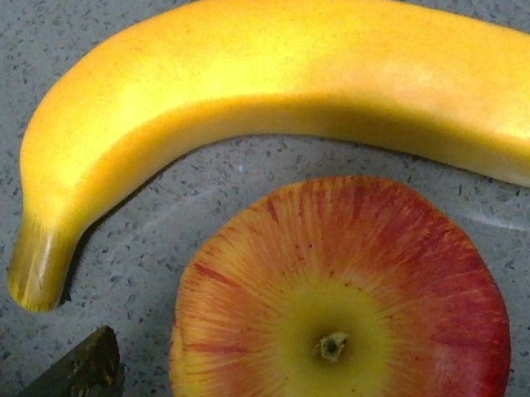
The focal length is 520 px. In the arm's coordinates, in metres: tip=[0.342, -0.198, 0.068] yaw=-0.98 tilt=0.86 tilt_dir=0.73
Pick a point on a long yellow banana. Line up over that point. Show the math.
Long yellow banana: at (355, 81)
Spot straight below the gripper: (321, 332)
Gap right in the image: about 0.009 m
Gap up in the image: about 0.065 m
Image right, in the arm's axes = (cos(yaw), sin(yaw)) = (cos(-0.98), sin(-0.98)) = (0.557, -0.830)
Image up, in the arm's axes = (-sin(yaw), cos(yaw)) = (0.830, 0.557)
Move = gap right * image right + gap up * image up = 0.009 * (0.557, -0.830) + 0.065 * (0.830, 0.557) = (0.059, 0.029) m
Target = tip + move = (0.342, -0.198) + (0.059, 0.029) = (0.401, -0.169) m
Distance to move = sqrt(0.059^2 + 0.029^2) = 0.066 m
Lined up before moving (within 0.02 m)? 0.066 >= 0.02, so no
